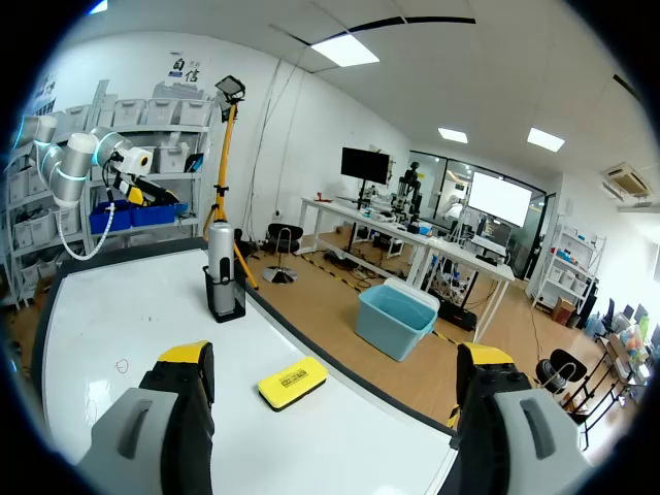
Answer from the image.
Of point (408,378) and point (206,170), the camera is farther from point (206,170).
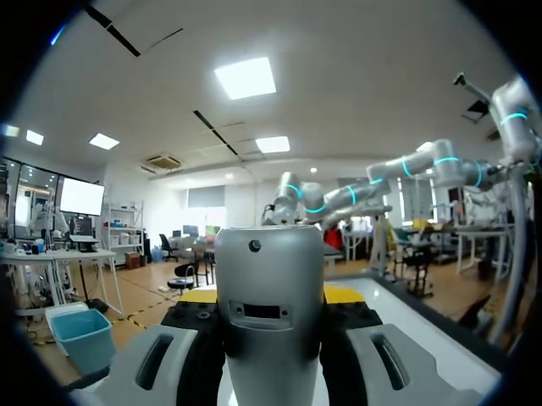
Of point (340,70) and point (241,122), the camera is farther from point (241,122).
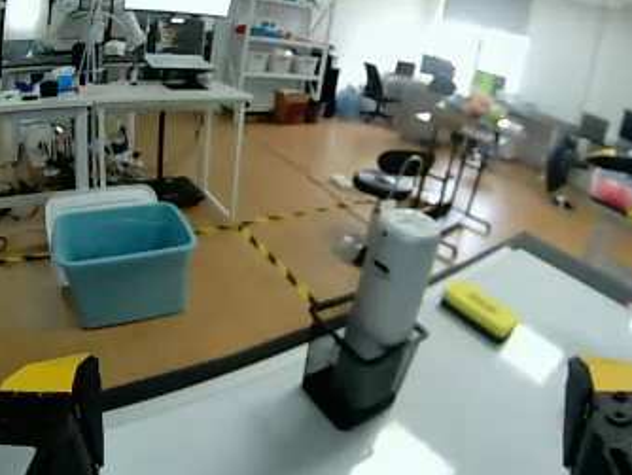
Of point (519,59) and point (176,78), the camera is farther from point (519,59).
